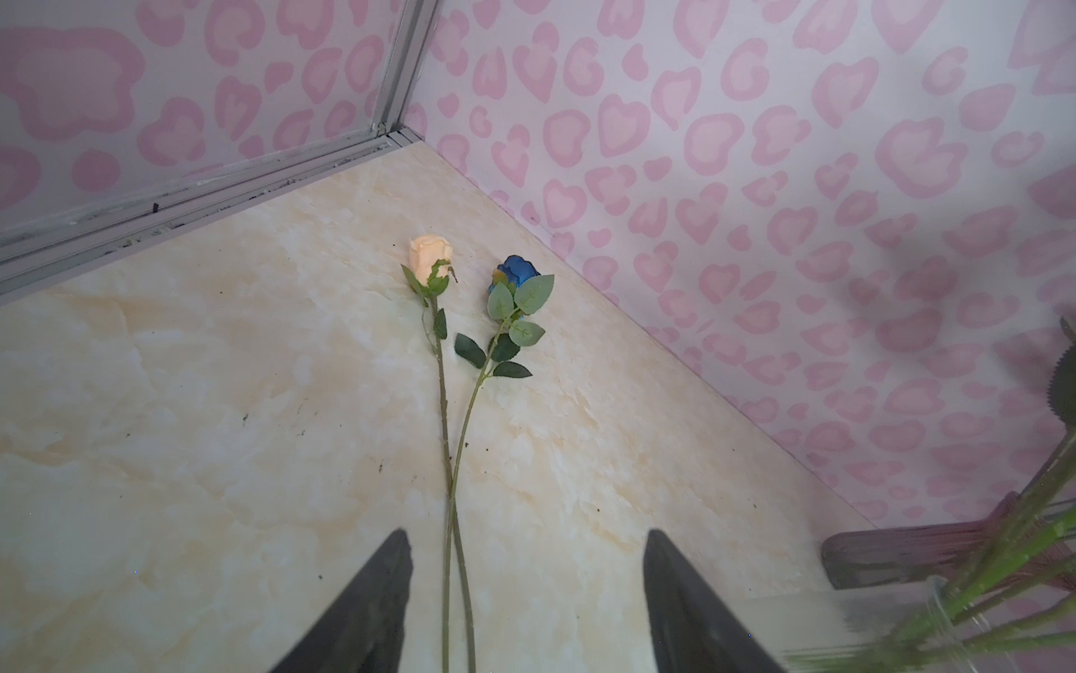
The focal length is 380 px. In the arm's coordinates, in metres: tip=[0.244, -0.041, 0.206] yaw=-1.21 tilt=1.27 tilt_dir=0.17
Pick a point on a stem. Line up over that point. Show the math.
Stem: at (465, 585)
Spot straight below the gripper: (331, 646)
Gap right in the image ~ 0.079 m
Gap up in the image ~ 0.036 m
Image right, in the arm's axes = (cos(yaw), sin(yaw)) = (cos(-1.21), sin(-1.21)) = (0.353, -0.936)
Image up, in the arm's axes = (-sin(yaw), cos(yaw)) = (0.936, 0.353)
Move = gap right * image right + gap up * image up = 0.079 * (0.353, -0.936) + 0.036 * (0.936, 0.353) = (0.062, -0.061) m
New position = tip + move = (0.244, -0.041) + (0.062, -0.061) = (0.306, -0.102) m
Length of the move = sqrt(0.062**2 + (-0.061)**2) = 0.087 m
Lined up before moving (within 0.02 m)? 0.087 >= 0.02, so no
